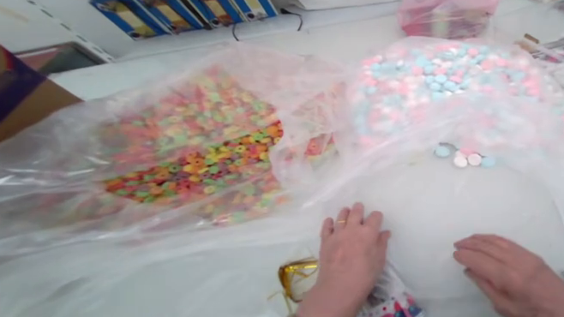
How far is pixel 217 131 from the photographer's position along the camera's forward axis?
0.600m

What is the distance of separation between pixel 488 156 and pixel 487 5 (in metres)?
0.561

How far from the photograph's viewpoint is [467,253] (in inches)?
10.70

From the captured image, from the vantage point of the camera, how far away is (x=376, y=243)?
1.133ft

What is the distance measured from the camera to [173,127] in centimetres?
60.4

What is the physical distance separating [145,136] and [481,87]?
605 mm

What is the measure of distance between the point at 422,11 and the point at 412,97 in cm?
42.9

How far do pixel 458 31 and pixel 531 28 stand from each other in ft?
0.672

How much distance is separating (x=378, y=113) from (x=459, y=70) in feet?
0.695

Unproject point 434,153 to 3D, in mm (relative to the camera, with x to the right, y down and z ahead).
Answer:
(251, -2, 439)

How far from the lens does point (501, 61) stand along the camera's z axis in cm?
42.0

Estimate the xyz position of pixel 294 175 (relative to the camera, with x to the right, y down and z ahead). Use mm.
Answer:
(22, 37, 505)

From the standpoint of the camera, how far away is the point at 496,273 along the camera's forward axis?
23.7 centimetres

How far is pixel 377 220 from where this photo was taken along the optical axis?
39.3 centimetres

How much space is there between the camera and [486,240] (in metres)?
0.277

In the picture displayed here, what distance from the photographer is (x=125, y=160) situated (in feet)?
2.008

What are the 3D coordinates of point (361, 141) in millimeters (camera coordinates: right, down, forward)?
(140, -38, 527)
